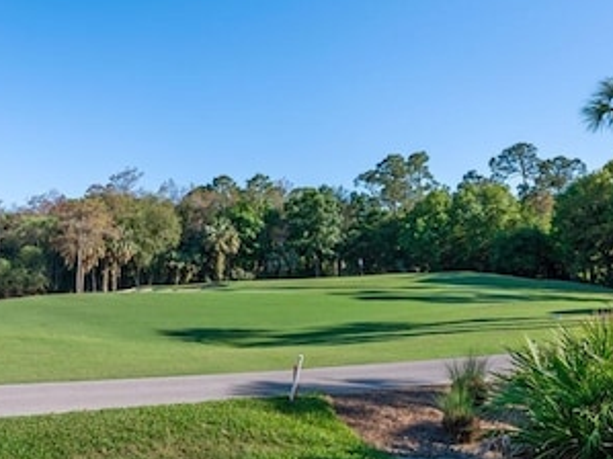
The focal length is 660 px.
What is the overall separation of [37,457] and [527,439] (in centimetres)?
527

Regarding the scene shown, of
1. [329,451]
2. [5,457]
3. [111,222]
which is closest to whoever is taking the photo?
[5,457]

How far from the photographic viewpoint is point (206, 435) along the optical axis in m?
8.17

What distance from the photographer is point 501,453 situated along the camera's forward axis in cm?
901

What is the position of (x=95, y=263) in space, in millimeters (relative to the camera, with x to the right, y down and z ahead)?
(-17413, 2900, 53085)

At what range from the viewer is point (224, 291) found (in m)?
38.8

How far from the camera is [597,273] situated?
60351 millimetres

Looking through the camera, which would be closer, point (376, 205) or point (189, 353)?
point (189, 353)

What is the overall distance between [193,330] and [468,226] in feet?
152

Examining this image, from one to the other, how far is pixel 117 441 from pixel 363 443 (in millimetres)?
3110

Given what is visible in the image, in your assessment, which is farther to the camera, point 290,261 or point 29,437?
point 290,261

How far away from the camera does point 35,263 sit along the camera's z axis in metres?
51.3

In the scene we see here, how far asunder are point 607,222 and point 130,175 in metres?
42.8

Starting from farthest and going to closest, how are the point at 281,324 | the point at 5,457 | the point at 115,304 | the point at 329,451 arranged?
the point at 115,304
the point at 281,324
the point at 329,451
the point at 5,457

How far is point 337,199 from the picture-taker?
7487cm

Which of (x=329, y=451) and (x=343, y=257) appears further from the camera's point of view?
(x=343, y=257)

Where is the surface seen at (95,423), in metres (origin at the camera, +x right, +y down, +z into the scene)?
(-2.59, 2.36, 8.05)

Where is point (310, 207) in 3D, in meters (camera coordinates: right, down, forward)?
(0.08, -2.28, 68.67)

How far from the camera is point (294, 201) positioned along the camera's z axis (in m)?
69.5

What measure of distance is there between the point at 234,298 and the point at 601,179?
35.1 meters

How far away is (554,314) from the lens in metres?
26.3

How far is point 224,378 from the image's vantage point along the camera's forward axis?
1171 cm

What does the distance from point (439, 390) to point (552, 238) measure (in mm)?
51905
